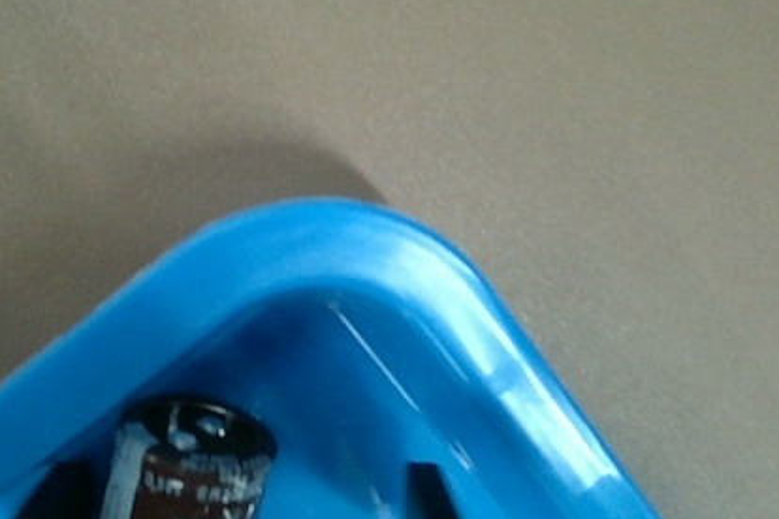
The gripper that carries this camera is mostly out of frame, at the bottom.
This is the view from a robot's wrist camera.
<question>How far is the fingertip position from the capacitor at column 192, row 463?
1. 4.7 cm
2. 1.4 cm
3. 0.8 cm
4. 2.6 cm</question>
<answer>1</answer>
